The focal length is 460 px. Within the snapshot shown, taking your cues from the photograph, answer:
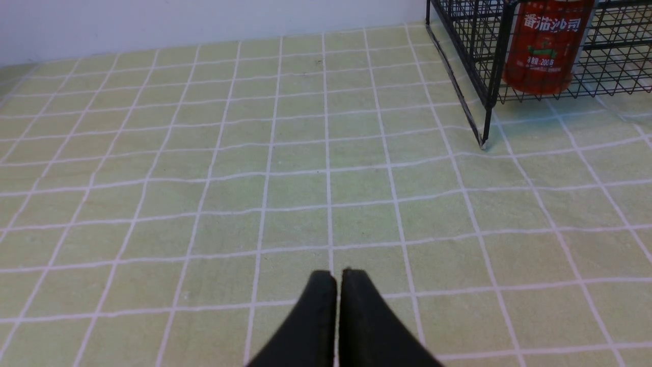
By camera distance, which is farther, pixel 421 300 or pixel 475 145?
pixel 475 145

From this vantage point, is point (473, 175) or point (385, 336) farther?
point (473, 175)

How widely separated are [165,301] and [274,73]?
11.15 inches

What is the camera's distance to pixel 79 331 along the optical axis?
0.28 metres

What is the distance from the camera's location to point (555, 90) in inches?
14.53

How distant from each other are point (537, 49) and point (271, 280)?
0.844 ft

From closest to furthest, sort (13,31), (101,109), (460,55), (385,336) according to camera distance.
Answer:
(385,336) < (460,55) < (101,109) < (13,31)

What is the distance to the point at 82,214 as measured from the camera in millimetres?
350

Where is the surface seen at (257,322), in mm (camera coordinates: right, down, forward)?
(-41, 78, 270)

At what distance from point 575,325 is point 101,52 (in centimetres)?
56.0

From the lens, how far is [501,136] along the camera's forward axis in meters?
0.38

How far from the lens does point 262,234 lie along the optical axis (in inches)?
12.60

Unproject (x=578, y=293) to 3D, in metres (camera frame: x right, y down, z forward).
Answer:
(0.145, 0.060, 0.268)

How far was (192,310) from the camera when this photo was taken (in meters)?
0.28

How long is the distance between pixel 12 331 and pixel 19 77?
366mm

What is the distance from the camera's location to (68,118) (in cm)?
45.4

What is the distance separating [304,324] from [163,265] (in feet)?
0.81

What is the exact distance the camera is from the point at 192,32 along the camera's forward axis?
1.786 ft

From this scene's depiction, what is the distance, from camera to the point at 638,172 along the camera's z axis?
0.34 meters

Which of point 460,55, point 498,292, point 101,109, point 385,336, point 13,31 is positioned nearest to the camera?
point 385,336

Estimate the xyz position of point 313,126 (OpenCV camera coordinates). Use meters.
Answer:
(-0.014, -0.057, 0.412)

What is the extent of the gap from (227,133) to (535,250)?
0.27 metres

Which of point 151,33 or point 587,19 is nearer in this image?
point 587,19
